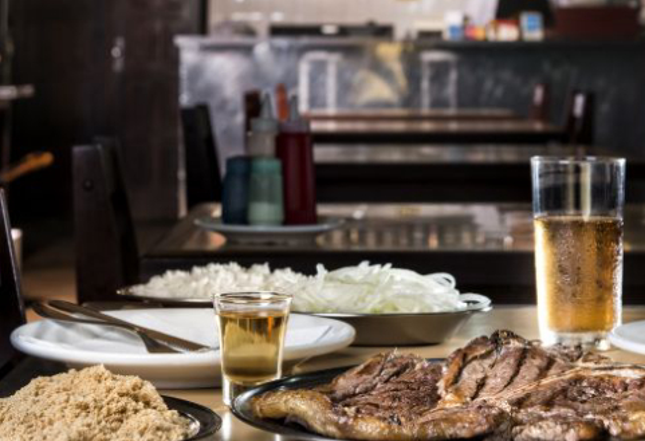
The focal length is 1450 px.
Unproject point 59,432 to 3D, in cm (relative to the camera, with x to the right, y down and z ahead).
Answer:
(-16, 13, 92)

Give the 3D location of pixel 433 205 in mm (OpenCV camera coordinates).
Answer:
(221, -29, 2884)

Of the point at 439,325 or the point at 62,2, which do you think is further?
the point at 62,2

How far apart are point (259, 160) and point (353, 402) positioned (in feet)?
4.69

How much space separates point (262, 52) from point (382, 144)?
3.63 meters

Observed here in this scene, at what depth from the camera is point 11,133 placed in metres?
10.3

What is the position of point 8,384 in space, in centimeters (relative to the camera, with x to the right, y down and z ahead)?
(-25, 13, 119)

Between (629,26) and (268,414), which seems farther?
(629,26)

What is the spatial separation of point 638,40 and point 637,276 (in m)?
6.87

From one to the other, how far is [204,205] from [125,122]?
24.8 ft

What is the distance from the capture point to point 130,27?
10256 millimetres

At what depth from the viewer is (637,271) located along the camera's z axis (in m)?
2.12

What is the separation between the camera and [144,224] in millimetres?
10011

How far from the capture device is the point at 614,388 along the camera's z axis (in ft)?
3.11

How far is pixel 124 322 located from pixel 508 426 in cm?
45

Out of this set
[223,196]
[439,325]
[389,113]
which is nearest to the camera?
[439,325]

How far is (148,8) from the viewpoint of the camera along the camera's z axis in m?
10.2

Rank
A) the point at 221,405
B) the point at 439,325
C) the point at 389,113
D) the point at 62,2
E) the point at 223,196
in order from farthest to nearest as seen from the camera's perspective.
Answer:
the point at 62,2
the point at 389,113
the point at 223,196
the point at 439,325
the point at 221,405

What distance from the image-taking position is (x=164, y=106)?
10307 millimetres

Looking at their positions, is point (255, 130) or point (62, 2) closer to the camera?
point (255, 130)

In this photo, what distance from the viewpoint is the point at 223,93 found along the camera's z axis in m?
8.98

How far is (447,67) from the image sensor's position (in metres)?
8.91

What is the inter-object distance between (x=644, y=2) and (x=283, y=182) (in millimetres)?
7993
